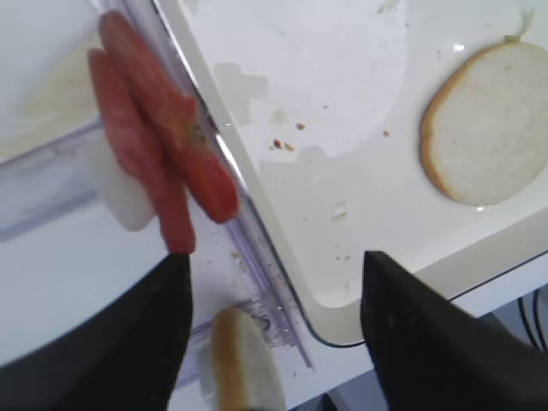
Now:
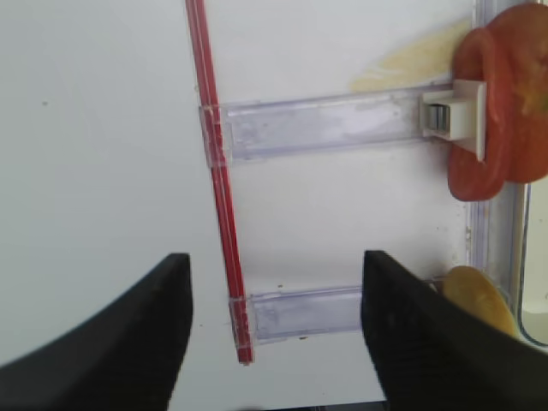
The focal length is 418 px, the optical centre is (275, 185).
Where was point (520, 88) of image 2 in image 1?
[161, 120]
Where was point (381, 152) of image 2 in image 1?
[85, 214]
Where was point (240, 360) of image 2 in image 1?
out of view
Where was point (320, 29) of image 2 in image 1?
out of view
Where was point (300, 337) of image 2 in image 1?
out of view
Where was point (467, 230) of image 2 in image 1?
[233, 255]
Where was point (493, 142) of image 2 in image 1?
[154, 197]
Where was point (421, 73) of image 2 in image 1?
[80, 110]
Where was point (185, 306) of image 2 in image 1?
on the gripper
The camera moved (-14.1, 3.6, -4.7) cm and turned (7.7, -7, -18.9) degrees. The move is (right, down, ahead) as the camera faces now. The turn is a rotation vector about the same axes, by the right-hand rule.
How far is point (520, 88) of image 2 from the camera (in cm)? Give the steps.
Same point in image 1: (161, 120)
Lens distortion: small
Without the rotation = (161, 120) rotated by (-7.7, 7, 18.9) degrees = (232, 153)
Shift in x = 232 - 520 = -288 px
Pixels from centre = 232 - 275 = -43 px
Depth = (focal length * move right - pixels from centre * move ahead) / shift = (418 * (-14.1) - (-43) * (-4.7)) / (-288) = (-5893.8 - 202.1) / (-288) = -6095.9 / (-288) = 21.2 cm
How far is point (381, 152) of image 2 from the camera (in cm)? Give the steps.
Same point in image 1: (85, 214)
Lens distortion: small
Without the rotation = (85, 214) rotated by (-7.7, 7, 18.9) degrees = (133, 215)
Shift in x = 133 - 381 = -248 px
Pixels from centre = 133 - 275 = -142 px
Depth = (focal length * move right - pixels from centre * move ahead) / shift = (418 * (-14.1) - (-142) * (-4.7)) / (-248) = (-5893.8 - 667.4) / (-248) = -6561.2 / (-248) = 26.5 cm
